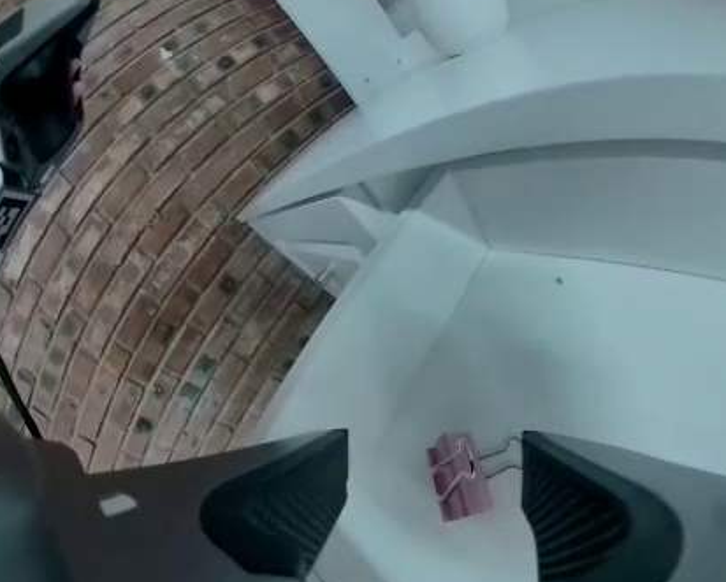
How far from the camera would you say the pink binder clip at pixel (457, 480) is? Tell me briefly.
The pink binder clip at pixel (457, 480) sits about 10.2 cm away.
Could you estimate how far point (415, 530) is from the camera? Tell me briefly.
Looks like 11.4 cm.
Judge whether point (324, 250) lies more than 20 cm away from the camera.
Yes.
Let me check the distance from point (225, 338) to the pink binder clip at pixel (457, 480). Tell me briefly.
Best guess: 62.7 cm.
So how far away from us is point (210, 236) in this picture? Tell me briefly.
Its depth is about 56.9 cm.
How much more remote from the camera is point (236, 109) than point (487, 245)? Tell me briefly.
Roughly 35.3 cm farther from the camera.
